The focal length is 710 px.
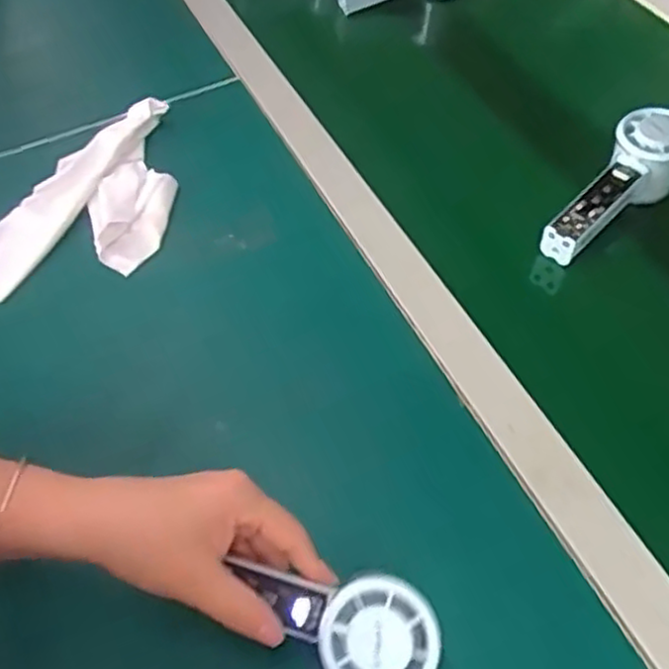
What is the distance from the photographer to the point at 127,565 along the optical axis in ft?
1.154

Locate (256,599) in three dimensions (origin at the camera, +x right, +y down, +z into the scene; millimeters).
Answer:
(-40, 136, 367)

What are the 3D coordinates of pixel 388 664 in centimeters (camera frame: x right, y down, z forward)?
(2.5, 15.8, 34.7)

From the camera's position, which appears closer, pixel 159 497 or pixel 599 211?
pixel 159 497

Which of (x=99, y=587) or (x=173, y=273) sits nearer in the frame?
(x=99, y=587)

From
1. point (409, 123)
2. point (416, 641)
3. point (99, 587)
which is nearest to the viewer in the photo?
point (416, 641)

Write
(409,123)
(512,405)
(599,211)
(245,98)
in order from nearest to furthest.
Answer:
(512,405) < (599,211) < (245,98) < (409,123)

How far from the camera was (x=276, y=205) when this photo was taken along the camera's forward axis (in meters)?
0.611

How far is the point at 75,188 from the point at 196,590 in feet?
1.293

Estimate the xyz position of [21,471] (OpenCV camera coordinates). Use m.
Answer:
(-0.170, 0.074, 0.377)

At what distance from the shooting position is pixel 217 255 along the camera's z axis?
587 millimetres

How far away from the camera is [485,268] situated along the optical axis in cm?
106.5

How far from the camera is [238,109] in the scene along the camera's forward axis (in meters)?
0.690

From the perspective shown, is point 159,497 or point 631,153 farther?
point 631,153

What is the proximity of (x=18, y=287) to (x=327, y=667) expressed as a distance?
15.12 inches

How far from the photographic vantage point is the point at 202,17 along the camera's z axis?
4.103ft

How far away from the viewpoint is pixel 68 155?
63.2 cm

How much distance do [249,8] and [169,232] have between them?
0.415 metres

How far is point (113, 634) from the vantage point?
0.413 meters

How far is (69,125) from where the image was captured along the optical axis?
0.664 meters

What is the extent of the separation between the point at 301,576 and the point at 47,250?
0.360m

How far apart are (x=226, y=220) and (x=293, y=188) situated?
6.5 centimetres

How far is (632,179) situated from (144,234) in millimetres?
400
